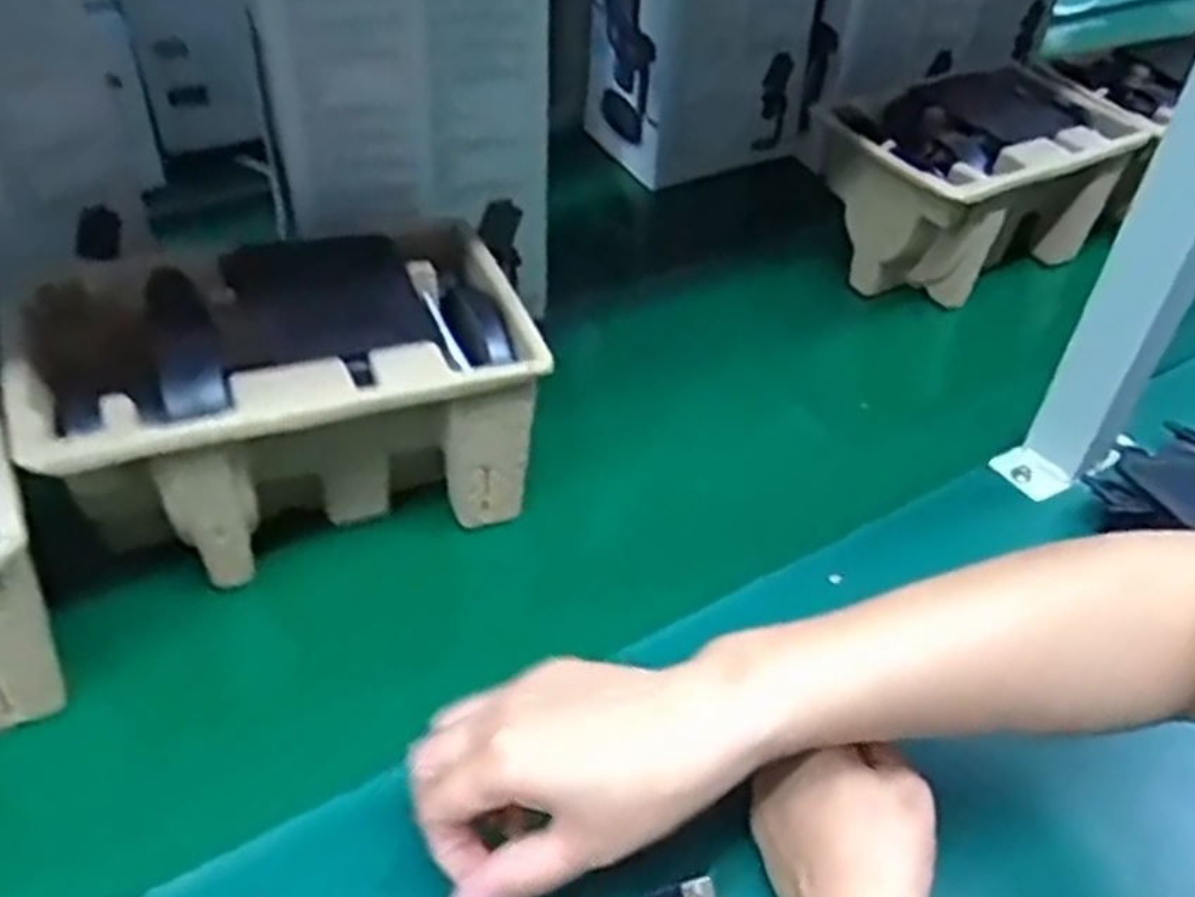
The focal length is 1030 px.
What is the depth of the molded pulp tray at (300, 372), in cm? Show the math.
Edge pixels: (6, 427), (554, 369)
True size: about 27.5 cm
Apparent size = sqrt((554 - 6)^2 + (427 - 369)^2) = 551 px
Depth = focal length * true size / apparent size = 1030 * 27.5 / 551 = 51.4 cm
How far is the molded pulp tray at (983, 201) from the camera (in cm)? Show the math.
Edge pixels: (841, 217), (1157, 132)
True size: about 24.4 cm
Apparent size = sqrt((1157 - 841)^2 + (217 - 132)^2) = 327 px
Depth = focal length * true size / apparent size = 1030 * 24.4 / 327 = 76.9 cm
